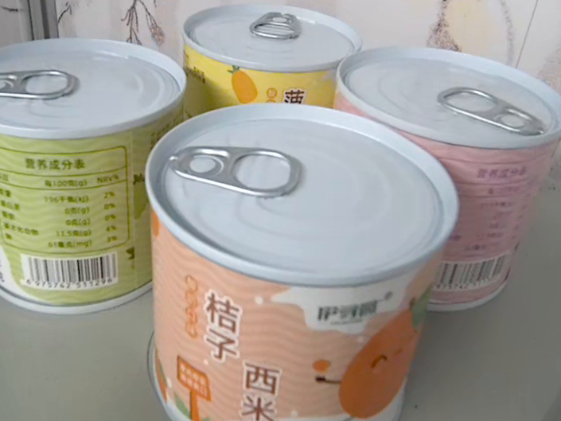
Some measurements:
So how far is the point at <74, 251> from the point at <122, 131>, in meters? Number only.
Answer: 0.040
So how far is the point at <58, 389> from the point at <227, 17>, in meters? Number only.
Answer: 0.166
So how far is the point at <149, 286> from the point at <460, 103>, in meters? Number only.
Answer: 0.119
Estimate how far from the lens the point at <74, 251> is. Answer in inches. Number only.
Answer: 6.4
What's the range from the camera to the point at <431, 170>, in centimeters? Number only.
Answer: 14.4
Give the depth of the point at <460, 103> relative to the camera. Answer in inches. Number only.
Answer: 7.4
